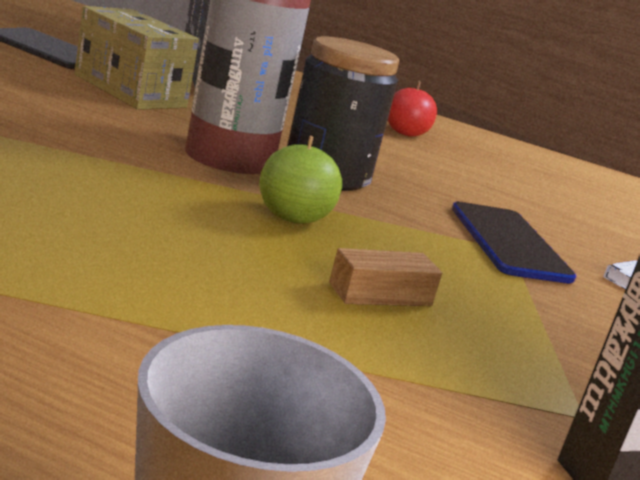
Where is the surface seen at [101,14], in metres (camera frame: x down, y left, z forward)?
(-0.243, 0.235, 0.933)

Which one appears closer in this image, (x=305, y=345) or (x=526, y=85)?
(x=305, y=345)

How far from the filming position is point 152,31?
35.84 inches

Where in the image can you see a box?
(135, 58)

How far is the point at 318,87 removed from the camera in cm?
78.5

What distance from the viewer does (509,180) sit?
98.6cm

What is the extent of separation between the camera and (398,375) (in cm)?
52.6

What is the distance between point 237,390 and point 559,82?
420.7cm

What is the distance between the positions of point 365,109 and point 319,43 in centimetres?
7.3

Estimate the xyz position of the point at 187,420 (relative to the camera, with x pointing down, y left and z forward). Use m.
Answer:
(0.065, 0.048, 0.313)

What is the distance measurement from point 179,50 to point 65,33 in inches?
12.45

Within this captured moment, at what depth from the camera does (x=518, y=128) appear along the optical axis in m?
4.446

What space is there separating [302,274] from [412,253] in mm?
82

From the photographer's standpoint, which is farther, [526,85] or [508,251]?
[526,85]

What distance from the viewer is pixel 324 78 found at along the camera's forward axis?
0.779 m

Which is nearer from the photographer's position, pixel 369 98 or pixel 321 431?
pixel 321 431

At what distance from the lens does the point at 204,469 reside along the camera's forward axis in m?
0.246

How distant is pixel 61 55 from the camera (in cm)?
101.6

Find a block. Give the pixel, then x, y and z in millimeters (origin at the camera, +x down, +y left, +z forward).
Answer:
[384, 277], at (26, -45, 601)
